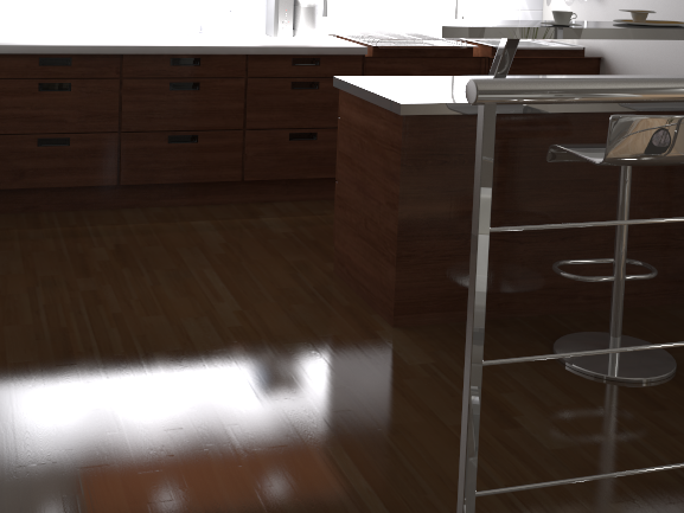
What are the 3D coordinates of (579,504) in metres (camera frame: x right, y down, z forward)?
(0.57, 0.58, 2.73)

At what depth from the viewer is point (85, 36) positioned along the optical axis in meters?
5.12

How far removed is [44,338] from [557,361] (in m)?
1.67

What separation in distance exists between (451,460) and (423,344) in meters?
0.78

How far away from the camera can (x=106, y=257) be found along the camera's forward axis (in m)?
4.33

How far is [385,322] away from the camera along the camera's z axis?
381 centimetres

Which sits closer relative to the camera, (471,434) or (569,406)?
(471,434)

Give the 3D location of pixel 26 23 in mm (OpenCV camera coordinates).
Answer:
(-1634, -1181, 5201)

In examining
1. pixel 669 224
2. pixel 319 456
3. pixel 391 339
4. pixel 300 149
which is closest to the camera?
pixel 319 456

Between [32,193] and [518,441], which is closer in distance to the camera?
[518,441]

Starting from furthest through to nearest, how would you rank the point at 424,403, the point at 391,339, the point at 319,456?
the point at 391,339, the point at 424,403, the point at 319,456

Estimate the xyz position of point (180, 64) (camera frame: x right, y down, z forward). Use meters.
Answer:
(-0.78, -0.91, 4.93)

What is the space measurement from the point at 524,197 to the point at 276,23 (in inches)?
85.3

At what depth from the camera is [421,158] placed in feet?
11.9

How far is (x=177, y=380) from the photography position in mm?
3255

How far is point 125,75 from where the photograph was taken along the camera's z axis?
15.9 ft

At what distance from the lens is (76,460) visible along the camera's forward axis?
2776mm

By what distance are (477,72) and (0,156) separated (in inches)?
97.1

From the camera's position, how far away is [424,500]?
270cm

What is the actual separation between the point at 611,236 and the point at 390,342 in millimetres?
972

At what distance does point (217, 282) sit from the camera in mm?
4116

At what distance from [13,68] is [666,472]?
127 inches

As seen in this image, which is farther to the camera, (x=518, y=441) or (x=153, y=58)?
(x=153, y=58)
